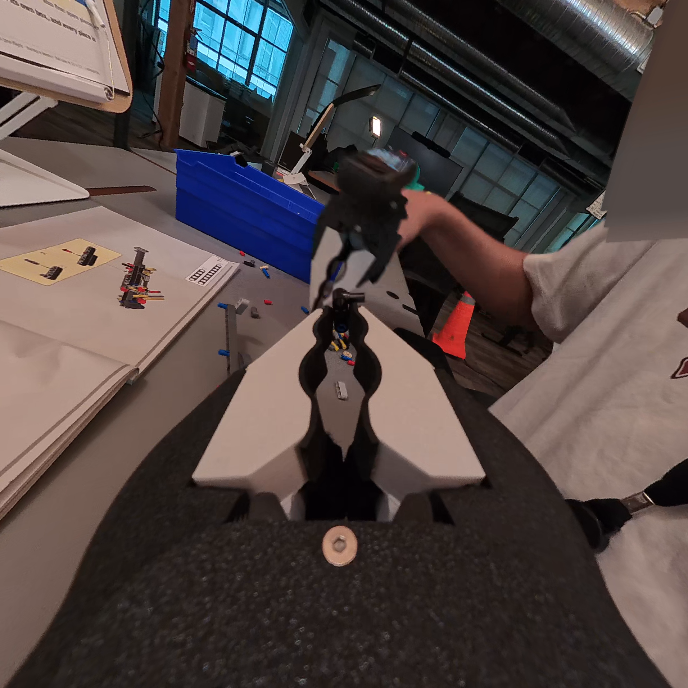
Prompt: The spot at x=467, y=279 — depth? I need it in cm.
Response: 43 cm

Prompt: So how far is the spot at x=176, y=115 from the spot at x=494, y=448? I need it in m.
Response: 4.83 m

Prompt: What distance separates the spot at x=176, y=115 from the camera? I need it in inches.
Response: 137 in

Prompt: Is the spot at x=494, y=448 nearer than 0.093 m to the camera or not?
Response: Yes

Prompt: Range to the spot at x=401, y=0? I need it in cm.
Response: 380 cm

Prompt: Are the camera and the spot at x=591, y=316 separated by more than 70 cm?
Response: No

